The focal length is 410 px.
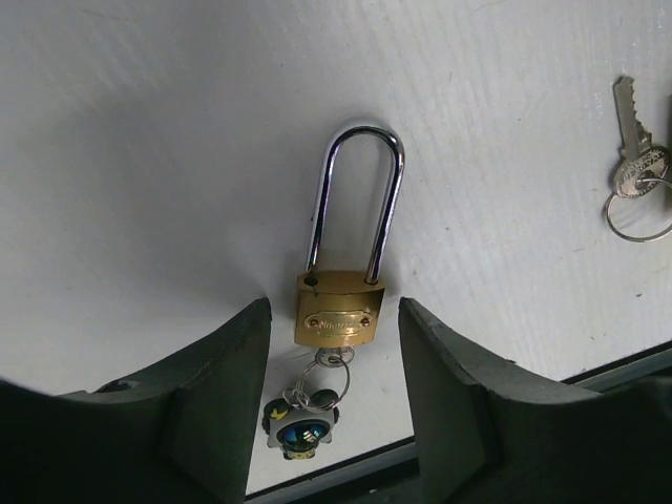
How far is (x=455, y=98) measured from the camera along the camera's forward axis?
11.4cm

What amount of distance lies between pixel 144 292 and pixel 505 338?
0.470 feet

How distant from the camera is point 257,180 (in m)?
0.119

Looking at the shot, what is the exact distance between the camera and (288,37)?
0.327ft

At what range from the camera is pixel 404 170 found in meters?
0.124

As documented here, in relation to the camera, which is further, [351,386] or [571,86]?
[351,386]

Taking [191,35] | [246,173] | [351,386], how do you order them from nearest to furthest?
[191,35], [246,173], [351,386]

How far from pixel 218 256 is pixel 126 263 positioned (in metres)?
0.029

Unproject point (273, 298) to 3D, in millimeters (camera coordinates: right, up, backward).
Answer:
(-23, -14, -145)

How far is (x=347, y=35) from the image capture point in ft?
0.332

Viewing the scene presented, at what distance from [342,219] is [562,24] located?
0.079m

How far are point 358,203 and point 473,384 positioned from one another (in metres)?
0.070

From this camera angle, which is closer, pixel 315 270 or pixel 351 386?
pixel 315 270

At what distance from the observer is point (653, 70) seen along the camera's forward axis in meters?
0.117

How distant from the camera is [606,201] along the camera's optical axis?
141 mm

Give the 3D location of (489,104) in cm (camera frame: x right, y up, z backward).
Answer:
(4.3, 4.4, -11.6)

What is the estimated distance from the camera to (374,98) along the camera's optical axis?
0.363 feet

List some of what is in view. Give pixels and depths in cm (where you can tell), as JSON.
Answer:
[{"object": "small lock", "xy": [338, 307], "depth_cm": 13.7}, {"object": "key ring", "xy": [333, 361]}, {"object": "tag", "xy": [302, 431], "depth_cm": 15.9}]
